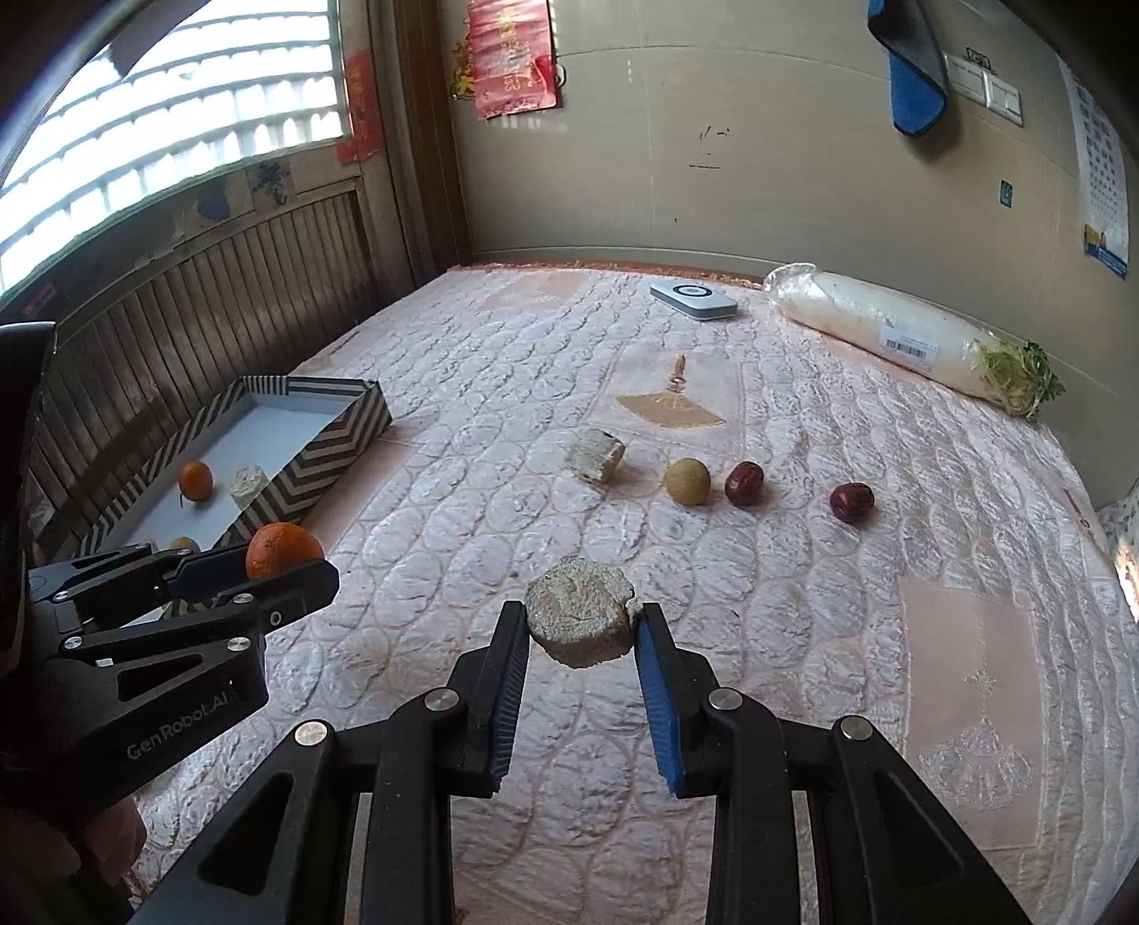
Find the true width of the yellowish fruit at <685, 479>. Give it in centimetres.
2.4
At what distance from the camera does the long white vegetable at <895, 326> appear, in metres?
0.295
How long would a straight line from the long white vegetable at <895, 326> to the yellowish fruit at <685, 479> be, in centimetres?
29.3
